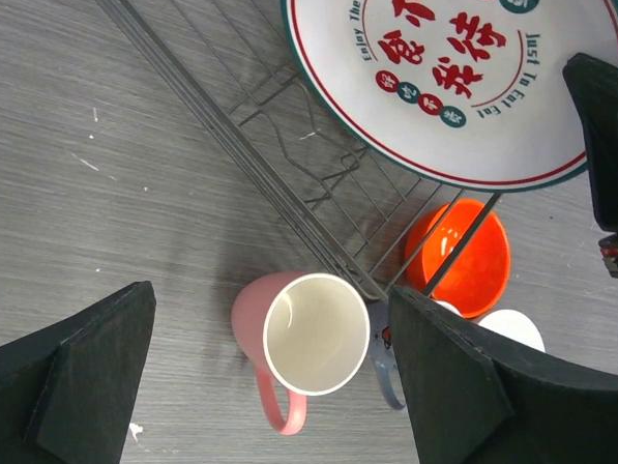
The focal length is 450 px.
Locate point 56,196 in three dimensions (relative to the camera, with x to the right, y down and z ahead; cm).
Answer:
(-18.8, -2.7, 31.8)

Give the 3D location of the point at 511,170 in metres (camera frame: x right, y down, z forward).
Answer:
(0.125, -0.038, 0.285)

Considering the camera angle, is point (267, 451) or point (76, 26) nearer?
point (76, 26)

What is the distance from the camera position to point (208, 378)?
36.6 cm

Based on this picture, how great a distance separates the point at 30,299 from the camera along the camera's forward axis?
307 mm

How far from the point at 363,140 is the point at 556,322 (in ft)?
1.309

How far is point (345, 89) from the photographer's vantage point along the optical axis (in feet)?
1.055

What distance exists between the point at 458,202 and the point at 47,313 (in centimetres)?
35.7

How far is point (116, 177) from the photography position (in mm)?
339

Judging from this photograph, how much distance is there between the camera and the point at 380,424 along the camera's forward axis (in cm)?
44.5

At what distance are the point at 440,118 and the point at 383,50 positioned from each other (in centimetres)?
5.8

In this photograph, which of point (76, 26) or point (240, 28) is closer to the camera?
point (76, 26)

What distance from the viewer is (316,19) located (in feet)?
0.938

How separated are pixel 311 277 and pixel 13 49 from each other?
270mm

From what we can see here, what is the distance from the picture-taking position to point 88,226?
12.91 inches

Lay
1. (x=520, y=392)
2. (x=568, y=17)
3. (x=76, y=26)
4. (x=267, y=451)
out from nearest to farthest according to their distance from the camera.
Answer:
(x=520, y=392), (x=568, y=17), (x=76, y=26), (x=267, y=451)

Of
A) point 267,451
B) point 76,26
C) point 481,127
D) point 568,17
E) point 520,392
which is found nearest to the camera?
point 520,392

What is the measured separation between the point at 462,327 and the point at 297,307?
28.6cm

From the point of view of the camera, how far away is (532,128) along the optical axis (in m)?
0.264

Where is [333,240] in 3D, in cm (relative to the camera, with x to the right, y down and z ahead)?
(2.1, 0.8, 40.8)

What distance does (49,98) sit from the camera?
319 millimetres

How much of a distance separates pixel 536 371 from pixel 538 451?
16mm

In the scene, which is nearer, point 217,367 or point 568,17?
point 568,17
